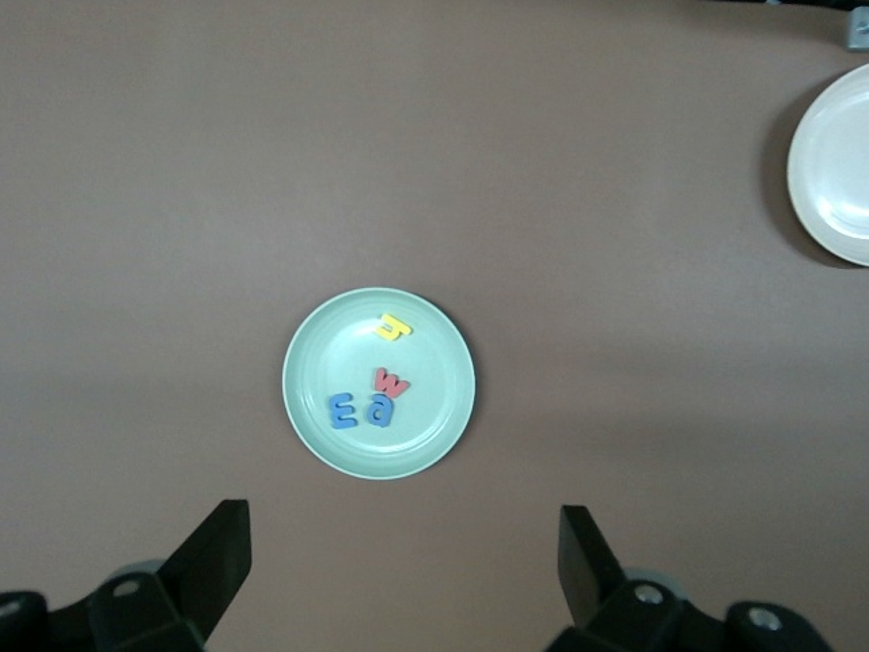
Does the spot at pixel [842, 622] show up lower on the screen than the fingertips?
Yes.
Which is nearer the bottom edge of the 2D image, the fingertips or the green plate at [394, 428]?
The fingertips are nearer the bottom of the 2D image than the green plate at [394, 428].
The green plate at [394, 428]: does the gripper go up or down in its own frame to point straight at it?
Move the gripper down.
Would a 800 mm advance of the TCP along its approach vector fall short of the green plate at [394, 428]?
no
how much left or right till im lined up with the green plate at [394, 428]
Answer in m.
Something like 0.038 m left.
